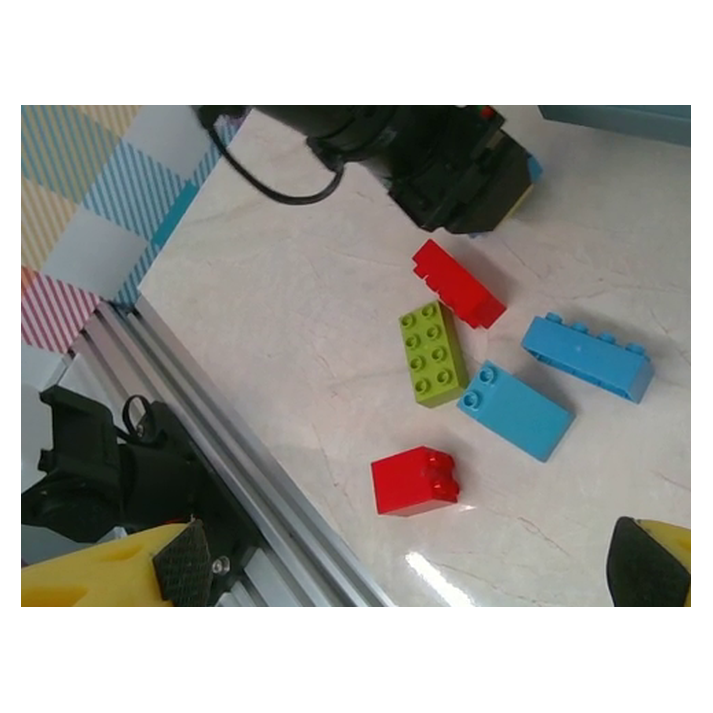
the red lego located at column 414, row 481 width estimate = 4.8 centimetres.
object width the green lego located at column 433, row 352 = 3.5 centimetres.
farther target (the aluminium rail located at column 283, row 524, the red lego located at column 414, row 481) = The aluminium rail.
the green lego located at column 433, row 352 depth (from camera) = 34.4 centimetres.
